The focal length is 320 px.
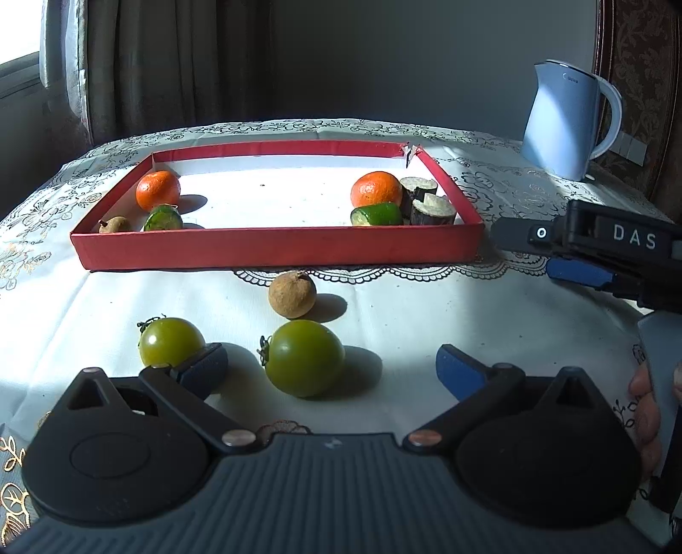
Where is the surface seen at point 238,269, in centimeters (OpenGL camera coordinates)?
(-6.5, 0.1, -21.1)

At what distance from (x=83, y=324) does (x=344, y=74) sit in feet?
4.220

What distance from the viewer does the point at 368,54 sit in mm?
1061

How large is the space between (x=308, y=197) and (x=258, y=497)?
277mm

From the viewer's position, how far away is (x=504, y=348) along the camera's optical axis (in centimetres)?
16.6

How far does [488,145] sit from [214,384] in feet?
2.134

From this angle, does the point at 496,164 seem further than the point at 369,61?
No

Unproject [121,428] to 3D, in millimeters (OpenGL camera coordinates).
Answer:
(-48, -36, -54)

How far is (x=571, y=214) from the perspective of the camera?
10.0cm

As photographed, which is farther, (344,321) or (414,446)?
(344,321)

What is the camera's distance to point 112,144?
51.6 cm

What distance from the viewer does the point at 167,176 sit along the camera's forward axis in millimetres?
257

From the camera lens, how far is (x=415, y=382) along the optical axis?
5.88 inches

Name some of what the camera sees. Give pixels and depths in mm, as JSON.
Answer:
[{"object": "kettle", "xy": [562, 124], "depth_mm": 434}, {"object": "red tray", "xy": [276, 246], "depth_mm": 200}, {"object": "brown fruit", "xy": [292, 295], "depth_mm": 167}, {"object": "larger green tomato", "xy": [304, 357], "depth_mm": 123}, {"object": "smaller green tomato", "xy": [170, 341], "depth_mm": 124}, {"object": "tablecloth", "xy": [405, 324], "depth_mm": 182}]

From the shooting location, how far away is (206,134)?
0.500m

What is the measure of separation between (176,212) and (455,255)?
0.694 ft

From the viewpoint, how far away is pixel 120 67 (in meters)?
0.501

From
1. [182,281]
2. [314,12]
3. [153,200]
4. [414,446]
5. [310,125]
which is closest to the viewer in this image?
[414,446]
